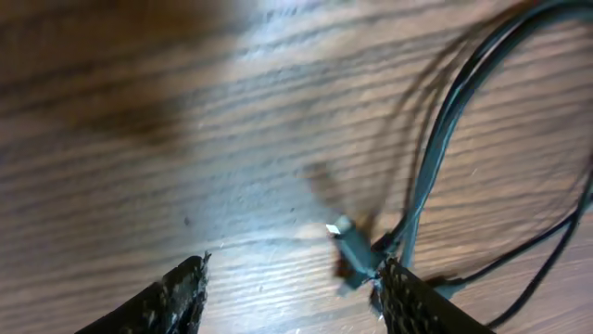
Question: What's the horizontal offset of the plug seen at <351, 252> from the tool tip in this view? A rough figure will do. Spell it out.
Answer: Right three centimetres.

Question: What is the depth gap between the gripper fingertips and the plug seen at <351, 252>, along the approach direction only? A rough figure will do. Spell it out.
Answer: Five centimetres.

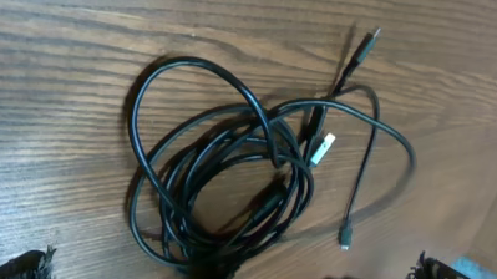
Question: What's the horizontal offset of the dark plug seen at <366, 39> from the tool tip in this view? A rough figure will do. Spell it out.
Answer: Right ten centimetres.

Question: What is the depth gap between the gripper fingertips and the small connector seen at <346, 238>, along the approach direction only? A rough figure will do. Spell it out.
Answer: Twenty-nine centimetres.

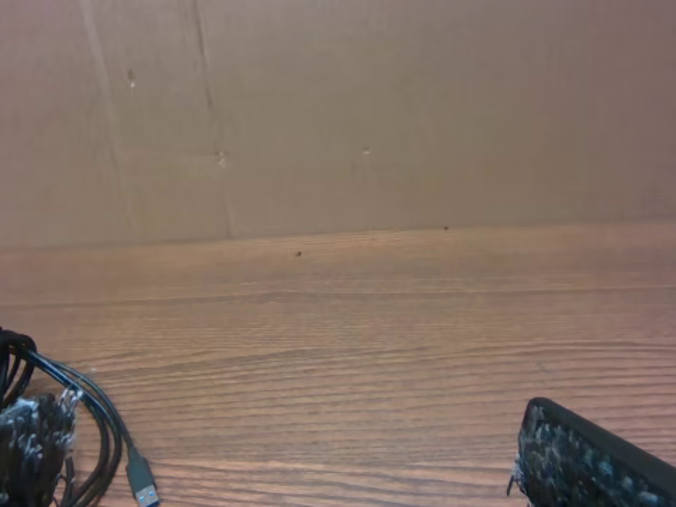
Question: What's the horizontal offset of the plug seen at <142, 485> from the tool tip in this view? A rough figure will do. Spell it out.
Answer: Left ten centimetres.

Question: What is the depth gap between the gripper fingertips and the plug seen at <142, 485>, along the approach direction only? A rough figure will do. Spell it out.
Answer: Thirteen centimetres.

